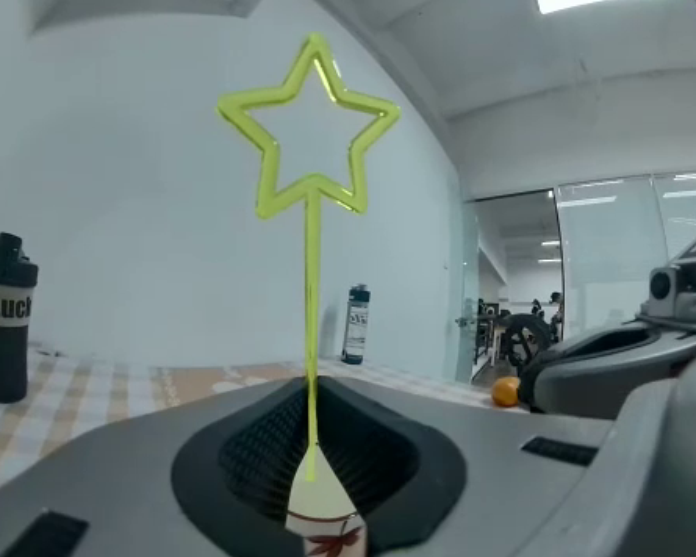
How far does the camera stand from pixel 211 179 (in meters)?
0.492

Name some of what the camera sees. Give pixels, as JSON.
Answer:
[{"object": "yellow star stick", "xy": [312, 312]}]

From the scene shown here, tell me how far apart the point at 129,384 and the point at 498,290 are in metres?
5.108

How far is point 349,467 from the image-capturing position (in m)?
0.083

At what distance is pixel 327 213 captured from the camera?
80.2cm

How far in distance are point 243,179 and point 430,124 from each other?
95.60 inches

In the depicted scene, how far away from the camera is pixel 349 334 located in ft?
2.532

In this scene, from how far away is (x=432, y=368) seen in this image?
5.312ft

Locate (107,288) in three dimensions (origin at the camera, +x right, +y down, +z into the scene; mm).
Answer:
(-480, 33, 335)

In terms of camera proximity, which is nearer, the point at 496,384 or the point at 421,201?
the point at 496,384

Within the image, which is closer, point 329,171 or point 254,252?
point 254,252

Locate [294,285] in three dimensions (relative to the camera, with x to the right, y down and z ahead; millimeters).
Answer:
(-160, 23, 702)

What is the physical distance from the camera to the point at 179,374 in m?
0.405

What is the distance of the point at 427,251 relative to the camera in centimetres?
151.5

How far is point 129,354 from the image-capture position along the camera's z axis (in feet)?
1.204

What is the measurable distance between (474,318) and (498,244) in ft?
7.711

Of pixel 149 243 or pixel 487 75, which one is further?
pixel 487 75

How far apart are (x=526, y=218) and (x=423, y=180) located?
3255mm
